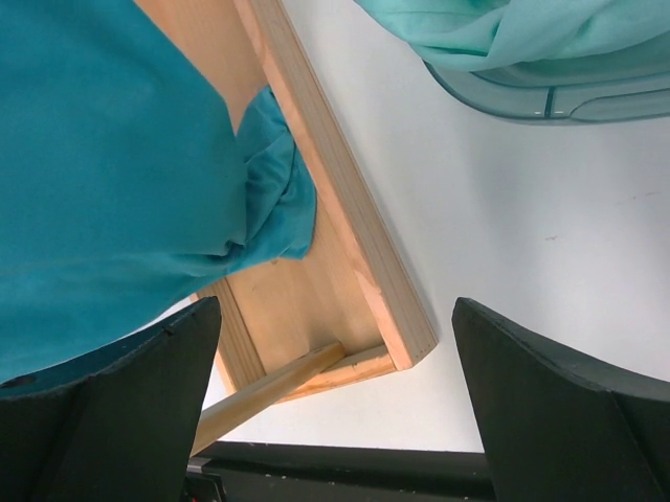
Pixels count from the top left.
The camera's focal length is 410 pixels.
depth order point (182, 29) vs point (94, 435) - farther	point (182, 29)
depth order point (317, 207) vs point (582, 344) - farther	point (317, 207)
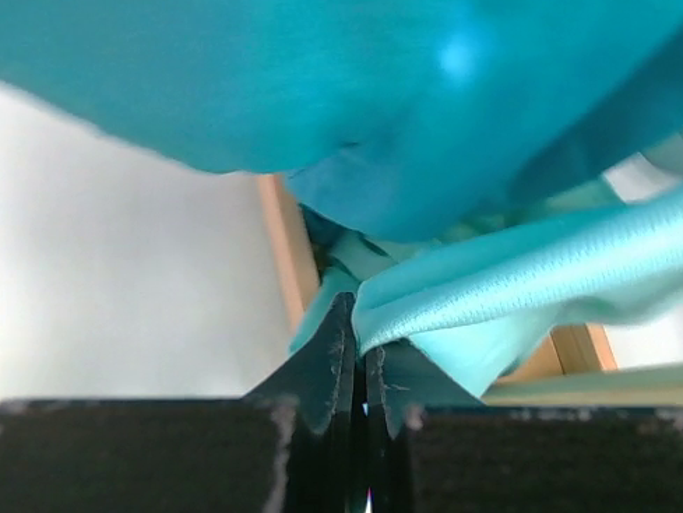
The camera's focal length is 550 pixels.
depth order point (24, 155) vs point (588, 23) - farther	point (24, 155)
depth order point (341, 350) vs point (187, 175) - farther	point (187, 175)
